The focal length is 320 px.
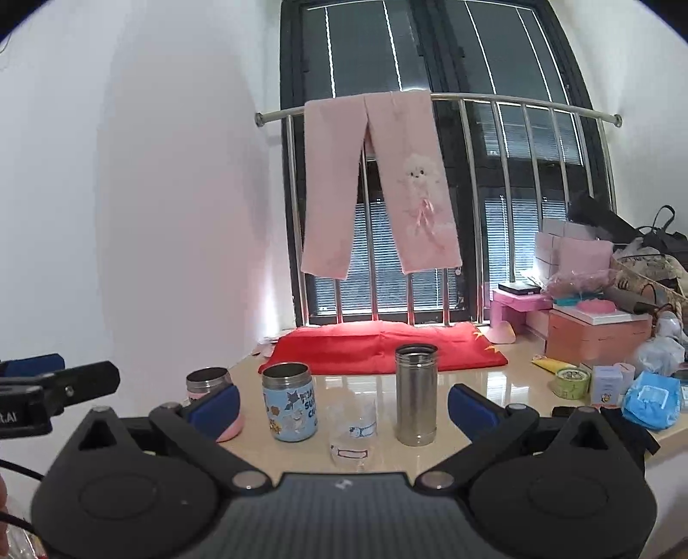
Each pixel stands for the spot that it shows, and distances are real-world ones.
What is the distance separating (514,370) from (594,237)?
23.03 inches

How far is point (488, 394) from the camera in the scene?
0.578 meters

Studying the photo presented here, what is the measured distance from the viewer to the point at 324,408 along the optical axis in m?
0.601

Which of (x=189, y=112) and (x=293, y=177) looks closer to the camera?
(x=189, y=112)

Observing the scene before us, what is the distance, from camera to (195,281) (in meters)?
0.730

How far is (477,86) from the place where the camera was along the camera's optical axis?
1.027 meters

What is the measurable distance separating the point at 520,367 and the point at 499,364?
2.15 inches

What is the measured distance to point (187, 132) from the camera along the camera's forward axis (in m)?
0.647

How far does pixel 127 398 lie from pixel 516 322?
3.484ft

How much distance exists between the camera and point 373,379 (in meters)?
0.731

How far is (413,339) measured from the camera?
900 millimetres

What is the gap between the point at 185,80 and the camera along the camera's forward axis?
595 millimetres

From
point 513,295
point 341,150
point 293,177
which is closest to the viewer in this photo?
point 513,295

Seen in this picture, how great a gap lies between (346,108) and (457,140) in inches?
16.68

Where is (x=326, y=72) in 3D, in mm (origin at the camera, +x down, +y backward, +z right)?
(-1028, -1116, -89)

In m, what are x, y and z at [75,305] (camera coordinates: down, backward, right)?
(-0.005, -0.372, -0.431)

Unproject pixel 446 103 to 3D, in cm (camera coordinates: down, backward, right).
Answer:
(-78.9, -100.8, 38.6)

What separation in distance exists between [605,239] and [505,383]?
655 millimetres

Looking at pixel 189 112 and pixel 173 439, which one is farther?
pixel 189 112

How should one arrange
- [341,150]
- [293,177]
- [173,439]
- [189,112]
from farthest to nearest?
[293,177] > [341,150] > [189,112] > [173,439]

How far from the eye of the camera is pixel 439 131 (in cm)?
105.9

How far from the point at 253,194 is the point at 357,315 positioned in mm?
598

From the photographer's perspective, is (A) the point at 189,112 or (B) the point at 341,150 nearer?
(A) the point at 189,112
